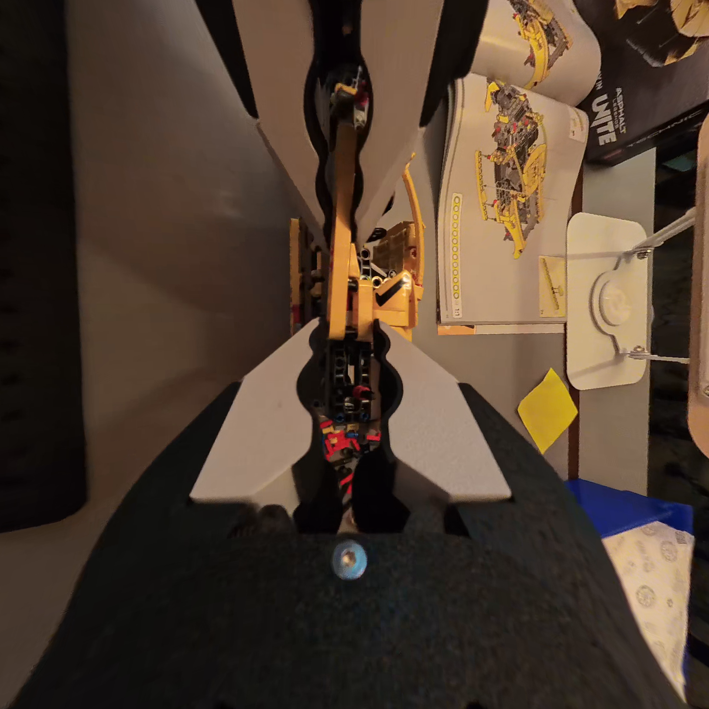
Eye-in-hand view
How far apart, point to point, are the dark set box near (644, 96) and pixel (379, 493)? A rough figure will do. 50 centimetres
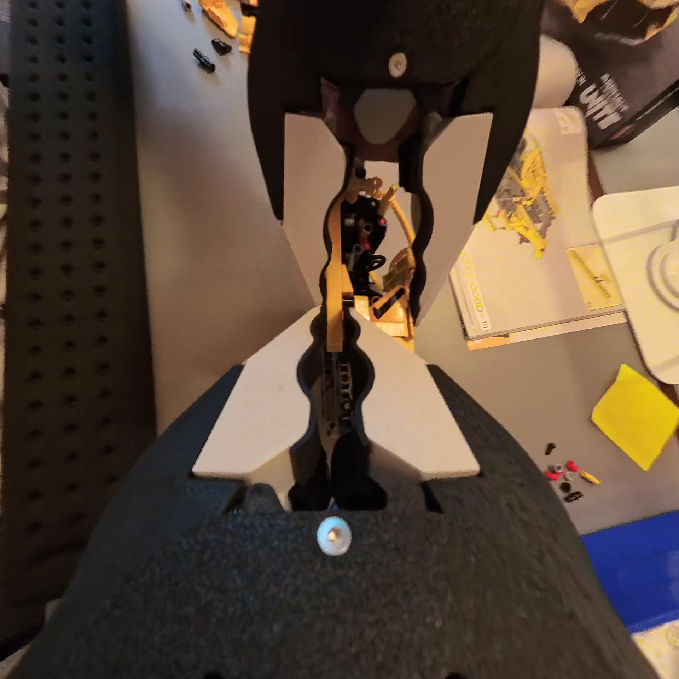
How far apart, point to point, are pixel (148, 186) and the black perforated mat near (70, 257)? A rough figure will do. 10 centimetres
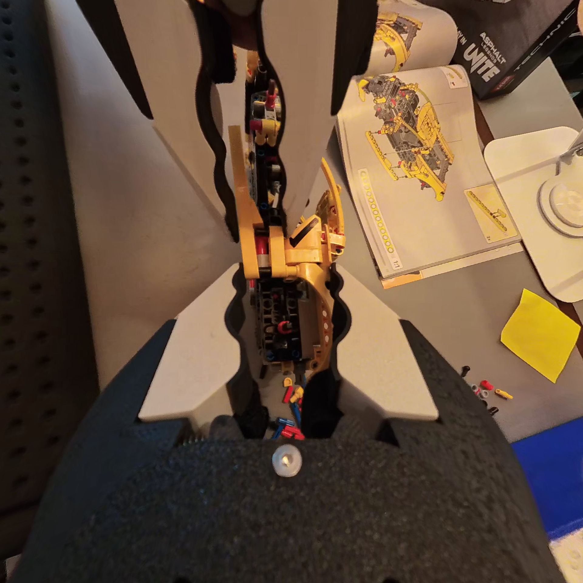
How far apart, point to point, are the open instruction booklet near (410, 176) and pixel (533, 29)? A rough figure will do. 19 centimetres
